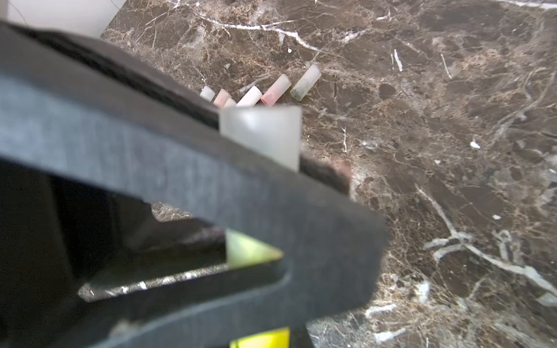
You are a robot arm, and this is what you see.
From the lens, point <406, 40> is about 26.2 cm away.
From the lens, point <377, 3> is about 28.4 cm away.
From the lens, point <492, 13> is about 24.8 cm away.
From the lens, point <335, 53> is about 27.9 cm away.
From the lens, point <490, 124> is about 22.0 cm away.
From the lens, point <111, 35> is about 40.1 cm away.
